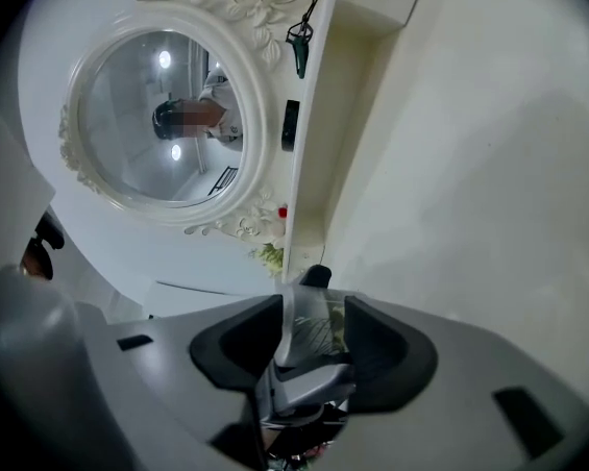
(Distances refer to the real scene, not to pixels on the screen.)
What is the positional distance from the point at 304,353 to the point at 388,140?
0.201m

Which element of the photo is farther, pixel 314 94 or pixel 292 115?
pixel 292 115

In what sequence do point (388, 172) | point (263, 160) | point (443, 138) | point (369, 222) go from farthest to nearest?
point (263, 160) → point (369, 222) → point (388, 172) → point (443, 138)

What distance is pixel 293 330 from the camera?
94 mm

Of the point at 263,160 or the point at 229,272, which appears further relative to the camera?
the point at 229,272

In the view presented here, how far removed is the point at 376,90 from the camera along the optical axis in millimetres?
134

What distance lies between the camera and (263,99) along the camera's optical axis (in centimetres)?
19.9

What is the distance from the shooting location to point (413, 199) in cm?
10.3

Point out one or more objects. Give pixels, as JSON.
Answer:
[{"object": "cap", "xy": [316, 325]}]

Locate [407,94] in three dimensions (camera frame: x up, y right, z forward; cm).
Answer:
(12.8, 10.1, 8.9)

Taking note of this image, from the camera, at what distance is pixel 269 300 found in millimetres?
92

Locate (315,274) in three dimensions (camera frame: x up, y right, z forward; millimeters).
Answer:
(-36, 19, 144)

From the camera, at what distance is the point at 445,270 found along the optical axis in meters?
0.074

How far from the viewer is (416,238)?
0.332 ft

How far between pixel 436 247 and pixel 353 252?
0.128 meters

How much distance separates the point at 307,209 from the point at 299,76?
26.2cm

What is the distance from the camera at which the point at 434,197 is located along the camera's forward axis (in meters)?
0.083

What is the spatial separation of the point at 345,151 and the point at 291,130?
10.2 centimetres
